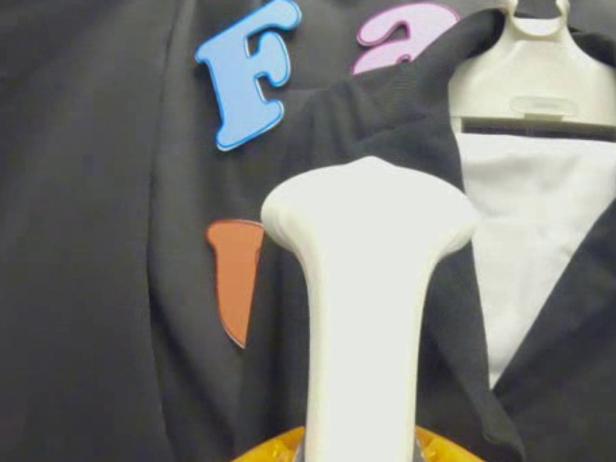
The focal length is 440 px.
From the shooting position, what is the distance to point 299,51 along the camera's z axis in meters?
0.821

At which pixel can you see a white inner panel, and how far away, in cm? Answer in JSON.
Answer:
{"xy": [534, 239], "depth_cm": 25.5}

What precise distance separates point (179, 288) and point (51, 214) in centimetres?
31.7

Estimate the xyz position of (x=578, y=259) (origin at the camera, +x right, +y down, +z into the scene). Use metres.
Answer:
(0.167, 0.018, 0.231)

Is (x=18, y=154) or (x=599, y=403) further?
(x=18, y=154)

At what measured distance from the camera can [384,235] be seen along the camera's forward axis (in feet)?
0.470

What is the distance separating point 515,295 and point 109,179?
0.793 metres

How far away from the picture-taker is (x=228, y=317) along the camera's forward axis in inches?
31.90

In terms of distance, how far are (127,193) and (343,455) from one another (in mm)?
861

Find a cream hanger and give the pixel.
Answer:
[534, 84]

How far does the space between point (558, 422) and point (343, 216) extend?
0.726ft

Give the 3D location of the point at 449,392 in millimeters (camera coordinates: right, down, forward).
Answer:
(91, 121, 255)

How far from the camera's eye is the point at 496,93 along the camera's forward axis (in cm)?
28.8

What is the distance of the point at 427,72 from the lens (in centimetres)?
29.6

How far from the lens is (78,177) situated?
0.751 meters

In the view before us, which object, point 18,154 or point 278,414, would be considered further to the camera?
point 18,154

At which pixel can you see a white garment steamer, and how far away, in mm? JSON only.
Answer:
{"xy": [363, 361], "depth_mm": 120}

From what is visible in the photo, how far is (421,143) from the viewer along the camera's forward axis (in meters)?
0.281

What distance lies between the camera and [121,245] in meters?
0.843

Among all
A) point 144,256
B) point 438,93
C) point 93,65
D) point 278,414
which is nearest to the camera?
point 438,93
